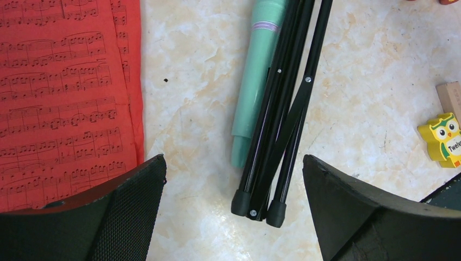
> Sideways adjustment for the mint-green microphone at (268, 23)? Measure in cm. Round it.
Close to 4 centimeters right.
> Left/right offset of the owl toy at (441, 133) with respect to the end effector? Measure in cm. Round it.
29 centimeters right.
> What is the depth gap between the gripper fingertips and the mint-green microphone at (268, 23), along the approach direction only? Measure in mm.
Looks like 201 millimeters.
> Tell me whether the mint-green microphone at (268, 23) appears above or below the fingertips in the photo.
In the photo, the mint-green microphone at (268, 23) is above the fingertips.
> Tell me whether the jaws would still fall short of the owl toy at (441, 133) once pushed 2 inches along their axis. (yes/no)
Yes
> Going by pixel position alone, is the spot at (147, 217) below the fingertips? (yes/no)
Yes.
